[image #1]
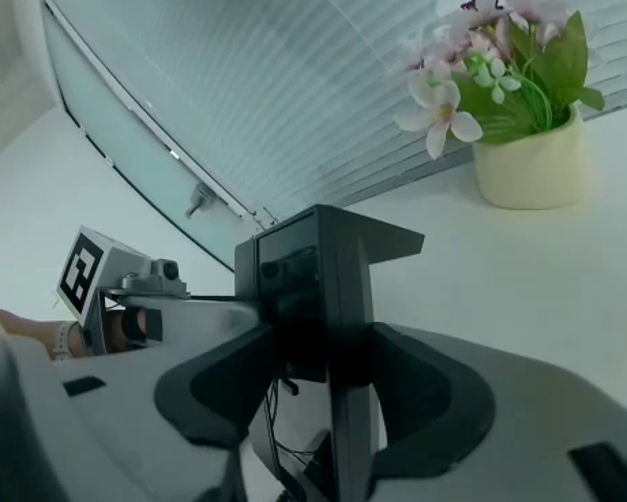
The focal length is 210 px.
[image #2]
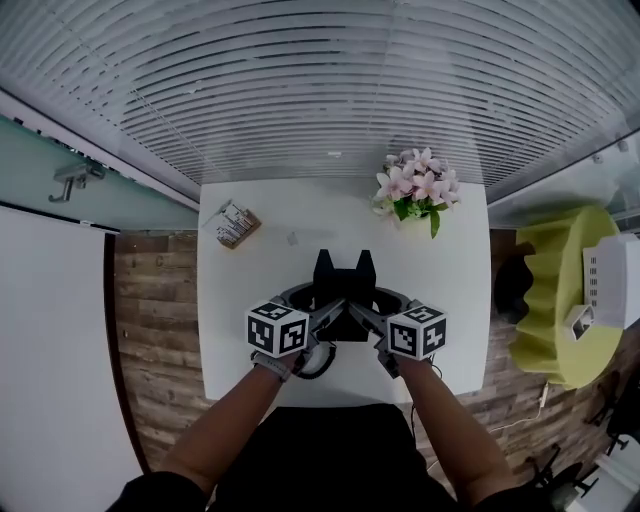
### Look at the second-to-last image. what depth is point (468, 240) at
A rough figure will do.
About 19 centimeters

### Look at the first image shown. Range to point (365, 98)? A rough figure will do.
About 26 centimeters

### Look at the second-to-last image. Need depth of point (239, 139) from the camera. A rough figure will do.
About 43 centimeters

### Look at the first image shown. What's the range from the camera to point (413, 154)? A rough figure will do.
About 30 centimeters

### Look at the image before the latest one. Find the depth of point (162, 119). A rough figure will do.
About 45 centimeters

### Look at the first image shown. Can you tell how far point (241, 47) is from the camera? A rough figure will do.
About 24 centimeters

